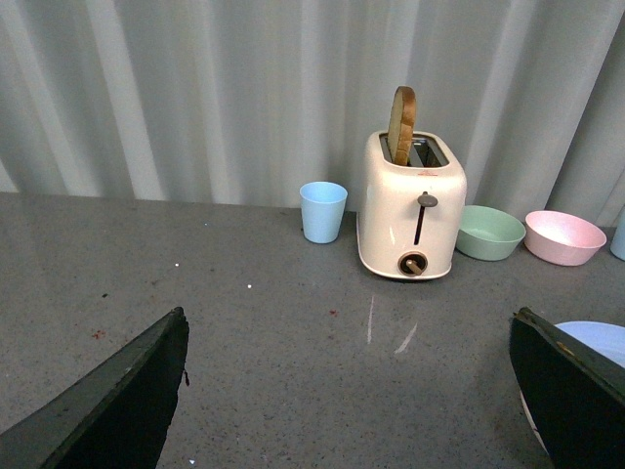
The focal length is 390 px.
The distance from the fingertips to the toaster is 0.421m.
